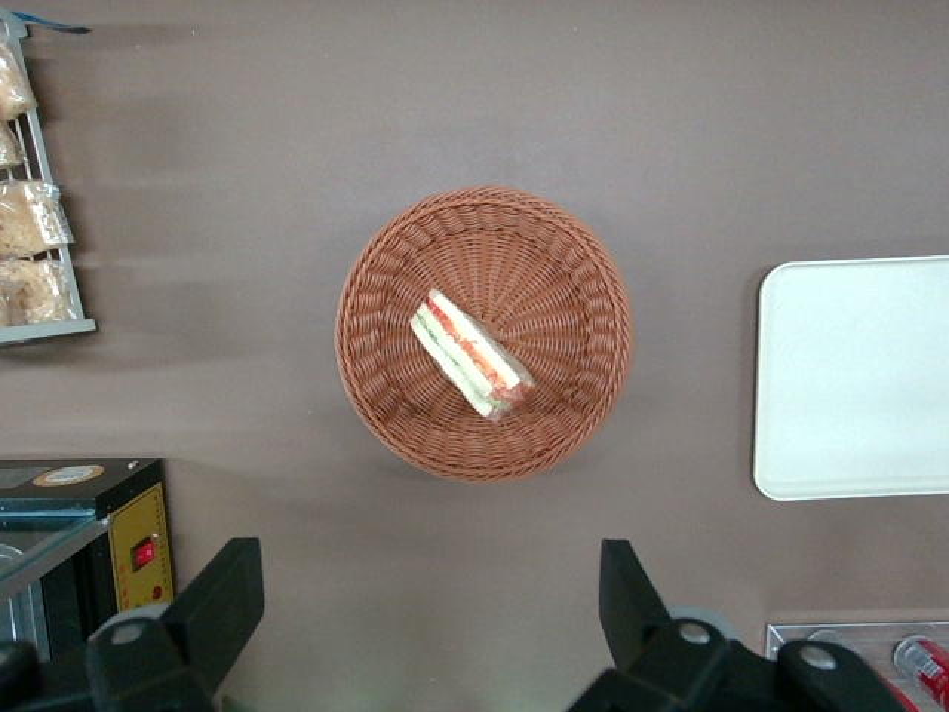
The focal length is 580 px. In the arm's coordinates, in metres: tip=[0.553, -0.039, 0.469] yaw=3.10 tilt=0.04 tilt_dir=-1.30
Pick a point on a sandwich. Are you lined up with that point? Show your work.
Sandwich: at (470, 353)
Spot straight below the gripper: (468, 371)
Gap right in the picture ≈ 0.002 m
Gap up in the picture ≈ 0.015 m
Picture right, in the arm's axes = (cos(yaw), sin(yaw)) = (cos(3.10), sin(3.10)) = (-0.999, 0.042)
Picture up, in the arm's axes = (-sin(yaw), cos(yaw)) = (-0.042, -0.999)
Move = gap right × picture right + gap up × picture up = 0.002 × (-0.999, 0.042) + 0.015 × (-0.042, -0.999) = (-0.003, -0.015) m
Goal = tip + move = (0.553, -0.039) + (-0.003, -0.015) = (0.550, -0.054) m
Distance to move = √((-0.003)² + (-0.015)²) = 0.015 m
Lined up (within 0.02 m)? 0.015 < 0.02, so yes
